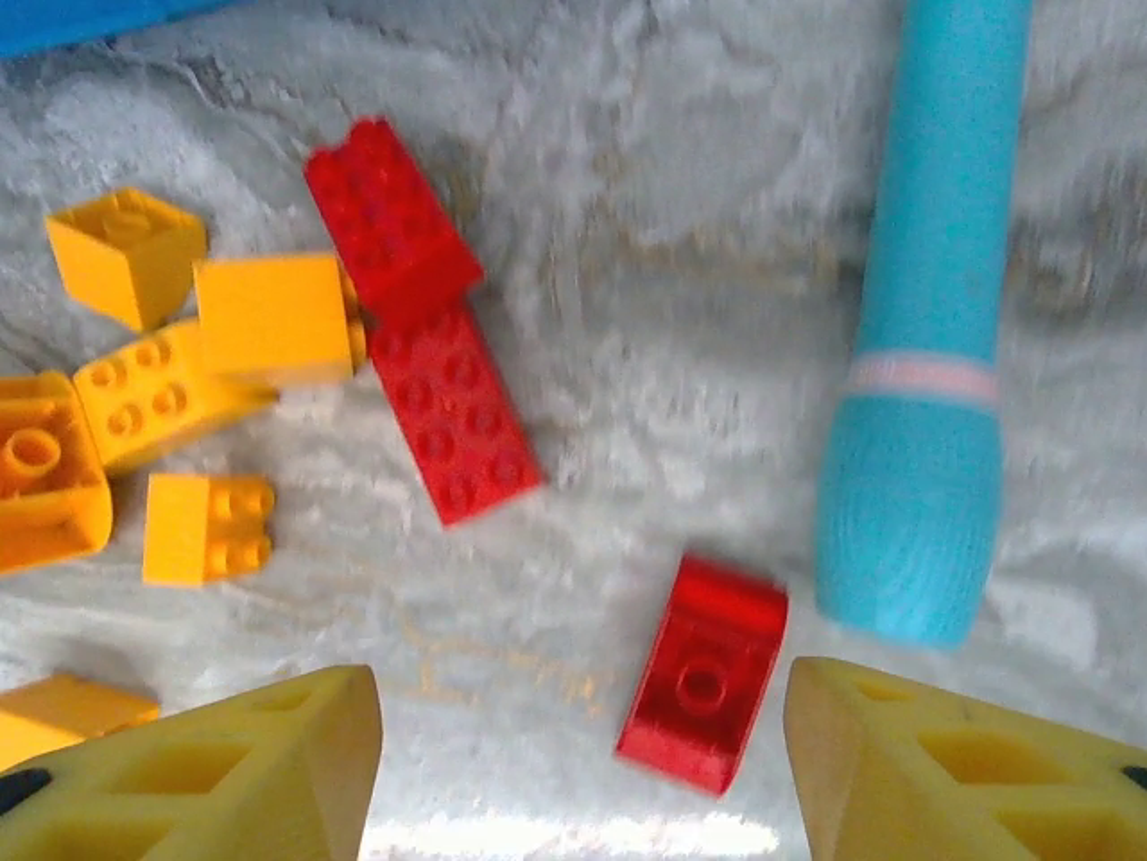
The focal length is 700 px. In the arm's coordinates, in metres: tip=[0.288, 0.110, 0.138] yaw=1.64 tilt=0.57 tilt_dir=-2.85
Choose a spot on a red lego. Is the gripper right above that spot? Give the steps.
Red lego: at (703, 675)
Spot straight below the gripper: (638, 593)
Gap right in the image ≈ 0.019 m
Gap up in the image ≈ -0.020 m
Image right, in the arm's axes = (cos(yaw), sin(yaw)) = (cos(1.64), sin(1.64)) = (-0.069, 0.998)
Image up, in the arm's axes = (-sin(yaw), cos(yaw)) = (-0.998, -0.069)
Move = gap right × image right + gap up × image up = 0.019 × (-0.069, 0.998) + (-0.020) × (-0.998, -0.069) = (0.019, 0.020) m
Target = tip + move = (0.288, 0.110) + (0.019, 0.020) = (0.307, 0.130) m
Distance to move = √(0.019² + 0.020²) = 0.028 m
Lined up (within 0.02 m)? 0.028 ≥ 0.02, so no
